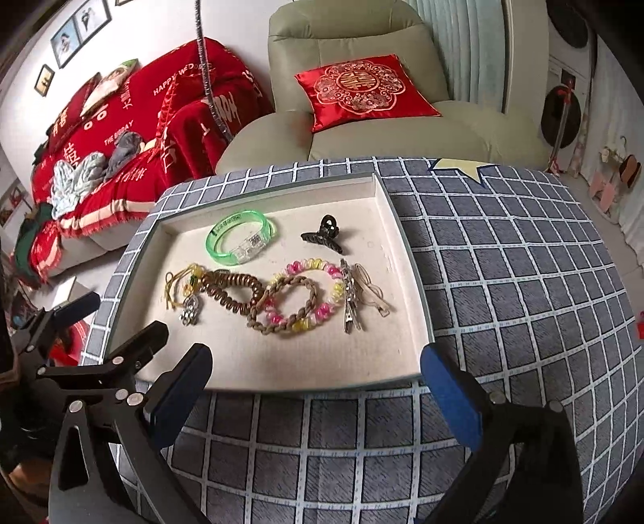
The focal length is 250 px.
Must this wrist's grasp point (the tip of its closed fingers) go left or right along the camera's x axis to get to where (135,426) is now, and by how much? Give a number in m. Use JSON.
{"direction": "left", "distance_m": 0.057}

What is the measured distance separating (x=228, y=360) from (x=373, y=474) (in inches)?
5.61

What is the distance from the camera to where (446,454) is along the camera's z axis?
0.391ft

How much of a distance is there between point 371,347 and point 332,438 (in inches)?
2.89

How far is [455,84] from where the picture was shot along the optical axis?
736 millimetres

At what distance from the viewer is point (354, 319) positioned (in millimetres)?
187

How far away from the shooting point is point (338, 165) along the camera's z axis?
333 millimetres

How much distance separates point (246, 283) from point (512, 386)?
9.49 inches

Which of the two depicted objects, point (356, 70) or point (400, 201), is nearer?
point (400, 201)

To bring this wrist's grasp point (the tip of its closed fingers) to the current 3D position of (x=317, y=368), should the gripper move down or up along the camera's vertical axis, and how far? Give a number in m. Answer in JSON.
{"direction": "down", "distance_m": 0.032}

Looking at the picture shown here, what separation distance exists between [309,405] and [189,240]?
0.24 metres

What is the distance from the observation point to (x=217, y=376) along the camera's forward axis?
0.18 m

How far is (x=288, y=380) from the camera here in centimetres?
17.2

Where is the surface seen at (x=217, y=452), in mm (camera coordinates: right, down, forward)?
(-76, 137, 146)

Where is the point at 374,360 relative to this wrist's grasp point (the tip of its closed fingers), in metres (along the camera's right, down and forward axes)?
(0.042, 0.026, 0.041)

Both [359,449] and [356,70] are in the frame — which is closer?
[359,449]

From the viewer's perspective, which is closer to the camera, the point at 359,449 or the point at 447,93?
the point at 359,449

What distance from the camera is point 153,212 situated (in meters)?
0.36

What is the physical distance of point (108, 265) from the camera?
1227 millimetres

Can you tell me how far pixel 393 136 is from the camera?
540mm

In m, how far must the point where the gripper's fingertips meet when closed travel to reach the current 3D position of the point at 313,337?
0.06

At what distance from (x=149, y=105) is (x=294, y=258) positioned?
1533 millimetres

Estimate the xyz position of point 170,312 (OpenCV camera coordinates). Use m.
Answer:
(-0.152, 0.039, 0.227)

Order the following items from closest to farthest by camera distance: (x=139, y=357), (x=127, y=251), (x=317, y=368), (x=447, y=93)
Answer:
(x=139, y=357) → (x=317, y=368) → (x=127, y=251) → (x=447, y=93)

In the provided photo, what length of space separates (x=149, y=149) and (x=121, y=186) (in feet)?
1.03

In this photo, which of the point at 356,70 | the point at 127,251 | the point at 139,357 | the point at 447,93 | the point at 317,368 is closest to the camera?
the point at 139,357

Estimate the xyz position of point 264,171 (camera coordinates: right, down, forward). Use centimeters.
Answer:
(-7.9, -16.0, 35.5)
